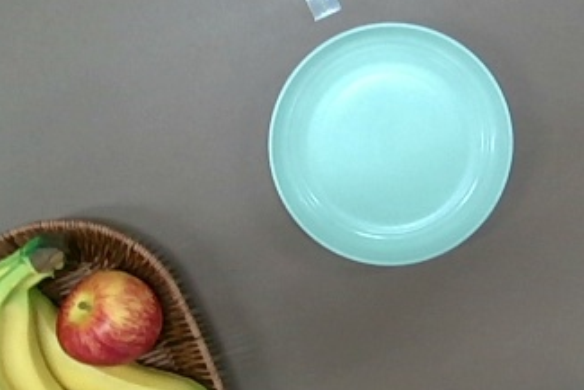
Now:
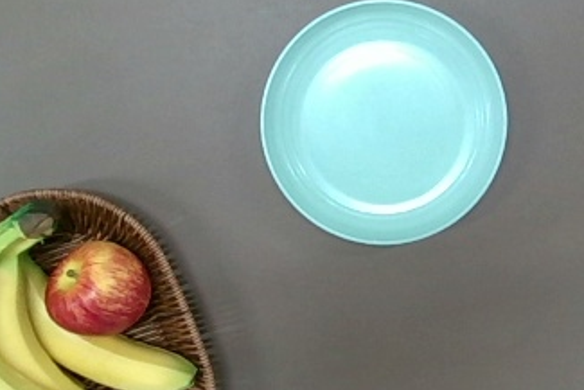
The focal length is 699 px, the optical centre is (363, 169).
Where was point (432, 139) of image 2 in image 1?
[438, 159]
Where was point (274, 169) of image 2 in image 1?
[282, 194]
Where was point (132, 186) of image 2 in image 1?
[138, 212]
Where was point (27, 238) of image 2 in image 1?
[38, 272]
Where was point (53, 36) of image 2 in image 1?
[53, 64]
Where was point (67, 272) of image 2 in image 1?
[78, 304]
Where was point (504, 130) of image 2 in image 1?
[509, 149]
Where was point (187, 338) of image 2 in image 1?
[200, 363]
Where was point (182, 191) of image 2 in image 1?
[189, 216]
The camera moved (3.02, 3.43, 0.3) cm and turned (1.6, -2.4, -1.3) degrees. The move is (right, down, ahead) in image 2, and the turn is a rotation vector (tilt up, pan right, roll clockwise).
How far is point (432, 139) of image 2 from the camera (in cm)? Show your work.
Match in image 1: (438, 159)
Lens distortion: small
With the camera's turn undone = (438, 159) rotated by (-1.6, 2.4, 1.3) degrees = (468, 181)
Shift in y = 181 − 139 = 42 px
Pixels from centre = 181 − 169 = 12 px
Depth = (focal length × move down − pixels from centre × move ahead) ÷ shift = (699 × 3.43 − 12 × 0.3) ÷ 42 = (2397.57 − 3.6) ÷ 42 = 2393.97 ÷ 42 = 57.0 cm
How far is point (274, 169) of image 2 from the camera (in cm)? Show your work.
Match in image 1: (282, 194)
Lens distortion: small
With the camera's turn undone = (282, 194) rotated by (-1.6, 2.4, 1.3) degrees = (311, 212)
Shift in y = 212 − 169 = 43 px
Pixels from centre = 212 − 169 = 43 px
Depth = (focal length × move down − pixels from centre × move ahead) ÷ shift = (699 × 3.43 − 43 × 0.3) ÷ 43 = (2397.57 − 12.9) ÷ 43 = 2384.67 ÷ 43 = 55.5 cm
